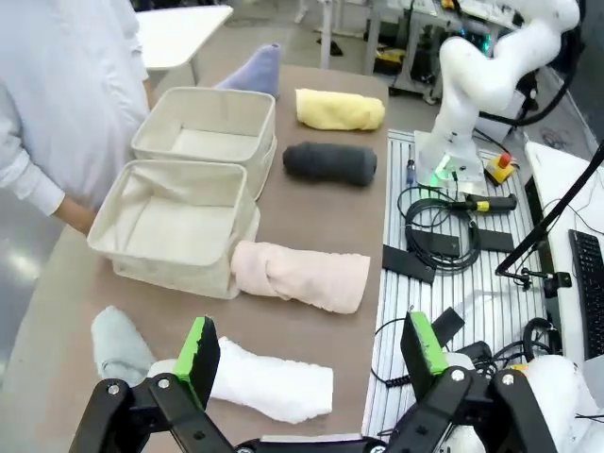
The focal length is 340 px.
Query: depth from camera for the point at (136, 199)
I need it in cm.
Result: 70.1 cm.
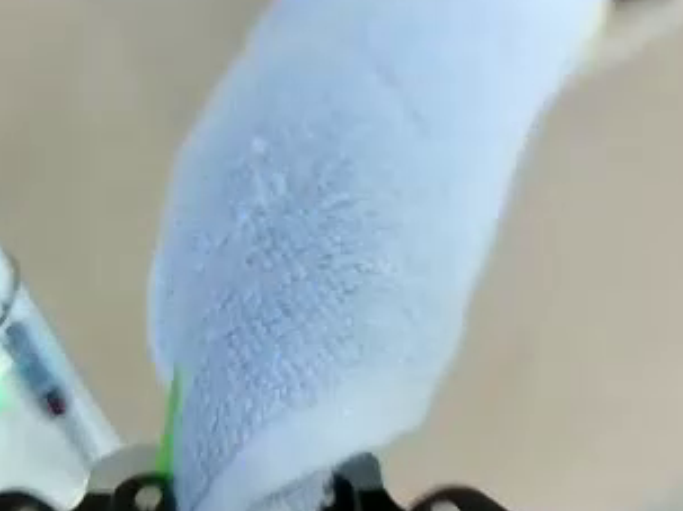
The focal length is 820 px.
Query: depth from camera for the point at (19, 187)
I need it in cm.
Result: 48.9 cm.
